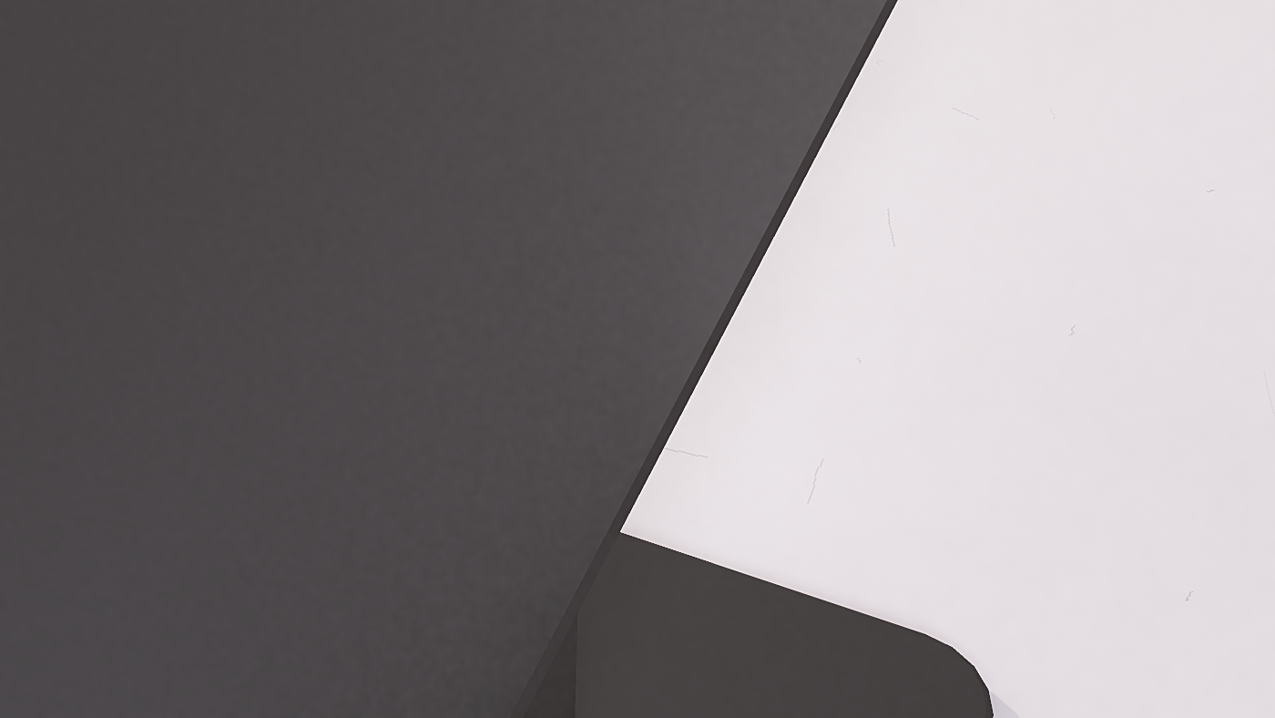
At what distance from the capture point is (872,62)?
3.239 feet

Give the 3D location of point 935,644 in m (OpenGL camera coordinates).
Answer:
(0.077, -0.074, -0.826)

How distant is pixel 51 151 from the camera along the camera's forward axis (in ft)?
1.21

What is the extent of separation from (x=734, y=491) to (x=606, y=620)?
0.06 m

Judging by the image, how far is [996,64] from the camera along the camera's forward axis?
0.99 meters

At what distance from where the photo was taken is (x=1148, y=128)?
0.97 metres

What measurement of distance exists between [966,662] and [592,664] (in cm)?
9.7

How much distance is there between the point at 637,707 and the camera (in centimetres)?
81.0

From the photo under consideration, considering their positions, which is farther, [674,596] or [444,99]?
[674,596]

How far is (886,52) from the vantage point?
990 mm

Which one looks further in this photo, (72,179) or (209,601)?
(209,601)

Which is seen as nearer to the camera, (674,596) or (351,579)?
(351,579)

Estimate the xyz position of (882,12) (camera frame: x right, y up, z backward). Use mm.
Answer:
(63, 89, -816)

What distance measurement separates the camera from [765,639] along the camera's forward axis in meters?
0.83

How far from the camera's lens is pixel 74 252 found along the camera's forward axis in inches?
15.05

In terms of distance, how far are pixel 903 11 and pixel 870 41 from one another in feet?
0.64

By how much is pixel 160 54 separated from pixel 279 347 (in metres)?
0.08

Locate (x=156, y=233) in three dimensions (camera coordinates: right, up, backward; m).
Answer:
(-0.061, 0.016, -0.404)

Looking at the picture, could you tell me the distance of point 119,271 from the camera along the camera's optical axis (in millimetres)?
397

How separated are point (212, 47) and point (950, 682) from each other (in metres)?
0.45

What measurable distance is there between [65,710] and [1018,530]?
1.561 ft

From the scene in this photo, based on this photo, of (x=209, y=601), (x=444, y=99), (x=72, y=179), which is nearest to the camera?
(x=72, y=179)

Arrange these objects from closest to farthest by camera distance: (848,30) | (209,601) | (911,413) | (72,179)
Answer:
(72,179), (209,601), (848,30), (911,413)
